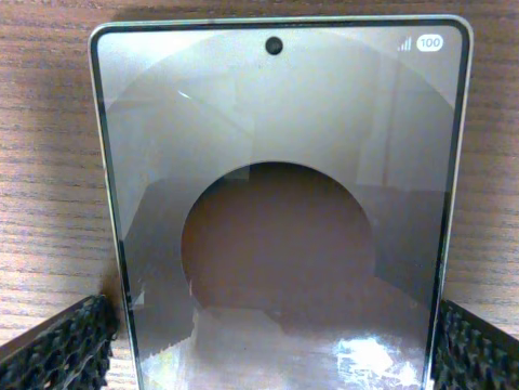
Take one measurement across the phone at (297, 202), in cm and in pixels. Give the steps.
Real size ≈ 7.7 cm
Edge pixels: (109, 204), (452, 202)
Size in pixels = √((452 − 109)² + (204 − 202)²) = 343 px
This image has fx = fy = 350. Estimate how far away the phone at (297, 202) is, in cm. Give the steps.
Depth = focal length × real size / size in pixels = 350 × 7.7 / 343 = 7.9 cm
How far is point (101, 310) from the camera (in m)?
0.088
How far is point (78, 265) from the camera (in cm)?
9.4
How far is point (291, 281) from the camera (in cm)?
8.5
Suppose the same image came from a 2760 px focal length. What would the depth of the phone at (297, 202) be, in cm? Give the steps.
Depth = focal length × real size / size in pixels = 2760 × 7.7 / 343 = 62.0 cm
